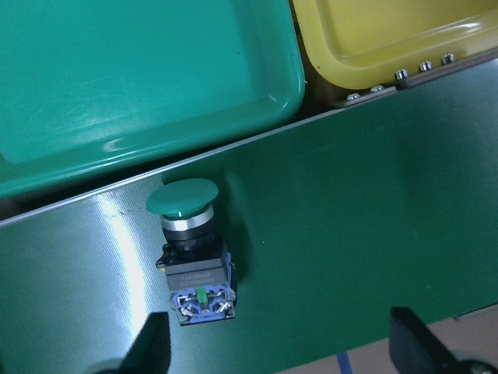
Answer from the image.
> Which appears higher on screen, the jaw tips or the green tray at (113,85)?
The green tray at (113,85) is higher in the picture.
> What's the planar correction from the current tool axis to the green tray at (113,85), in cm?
The sideways and vertical offset from the gripper's axis to the green tray at (113,85) is 11.3 centimetres left and 12.0 centimetres up.
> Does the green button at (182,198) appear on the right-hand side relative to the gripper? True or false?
False.
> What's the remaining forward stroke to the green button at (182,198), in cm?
In the gripper's forward direction, the gap from the tips to the green button at (182,198) measures 3.1 centimetres.
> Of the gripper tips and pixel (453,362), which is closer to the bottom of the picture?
Pixel (453,362) is closer to the bottom edge than the gripper tips.
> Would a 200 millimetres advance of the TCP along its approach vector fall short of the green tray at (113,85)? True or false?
False.
